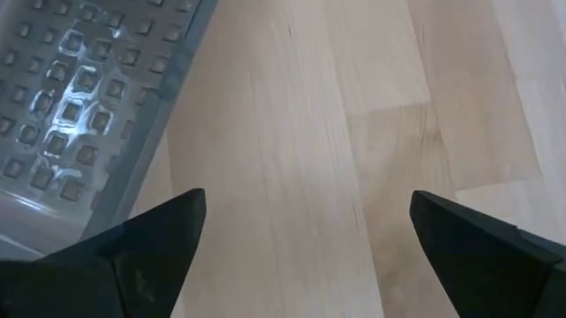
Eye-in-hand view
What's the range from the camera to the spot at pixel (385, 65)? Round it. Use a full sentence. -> Relative to the camera, the spot at pixel (385, 65) sits at a depth of 16 cm.
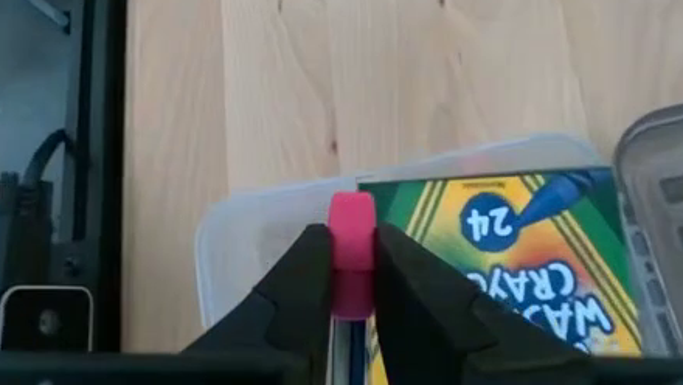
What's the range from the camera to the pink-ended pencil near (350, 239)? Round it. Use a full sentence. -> Relative to the camera, the pink-ended pencil near (350, 239) sits at a depth of 10 cm.
